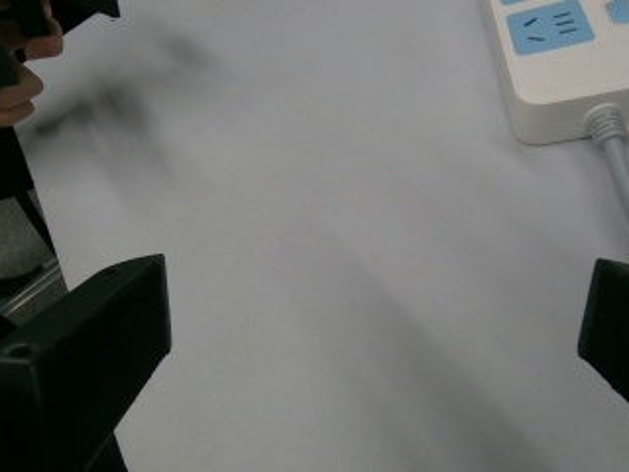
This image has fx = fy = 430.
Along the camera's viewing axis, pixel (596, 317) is 85 millimetres out.
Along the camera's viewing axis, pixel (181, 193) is 279 millimetres out.
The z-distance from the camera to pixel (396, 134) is 241 millimetres.
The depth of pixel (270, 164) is 264 millimetres.
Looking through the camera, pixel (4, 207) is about 1431 millimetres away.
